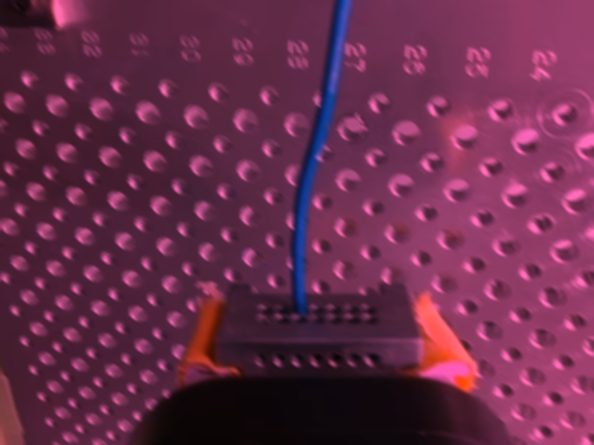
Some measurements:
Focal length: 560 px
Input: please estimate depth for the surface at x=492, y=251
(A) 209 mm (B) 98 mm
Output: (A) 209 mm
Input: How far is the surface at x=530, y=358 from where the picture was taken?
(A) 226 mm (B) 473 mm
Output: (A) 226 mm
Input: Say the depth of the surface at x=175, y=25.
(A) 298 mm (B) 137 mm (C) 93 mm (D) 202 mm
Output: (D) 202 mm
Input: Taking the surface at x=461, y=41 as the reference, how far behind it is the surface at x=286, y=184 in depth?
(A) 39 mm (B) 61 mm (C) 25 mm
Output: (A) 39 mm
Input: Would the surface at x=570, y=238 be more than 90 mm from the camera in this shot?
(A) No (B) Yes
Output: (B) Yes
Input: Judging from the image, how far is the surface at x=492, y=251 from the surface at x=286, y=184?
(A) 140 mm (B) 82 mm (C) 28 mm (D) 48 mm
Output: (B) 82 mm
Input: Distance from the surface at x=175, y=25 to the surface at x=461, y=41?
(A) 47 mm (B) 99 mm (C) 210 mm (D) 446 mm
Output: (B) 99 mm
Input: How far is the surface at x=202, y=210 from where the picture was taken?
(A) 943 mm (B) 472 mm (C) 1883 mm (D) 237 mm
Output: (D) 237 mm
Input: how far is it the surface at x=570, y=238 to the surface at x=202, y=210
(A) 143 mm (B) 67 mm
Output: (A) 143 mm
